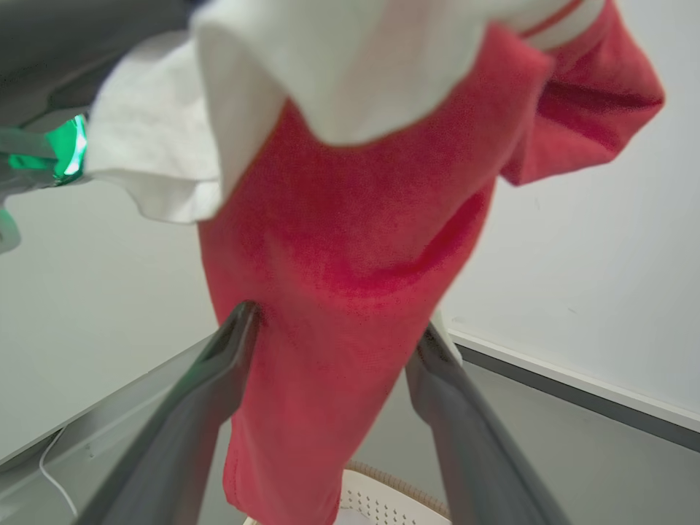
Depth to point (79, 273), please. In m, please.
0.565 m, roughly.

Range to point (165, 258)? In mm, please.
Point (165, 258) sits about 685 mm away.

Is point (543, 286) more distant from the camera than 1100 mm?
No

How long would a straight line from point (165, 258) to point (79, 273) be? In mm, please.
Estimated: 149 mm.

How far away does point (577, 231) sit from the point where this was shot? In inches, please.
Estimated at 22.6 in.

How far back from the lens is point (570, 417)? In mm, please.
The depth is 626 mm.

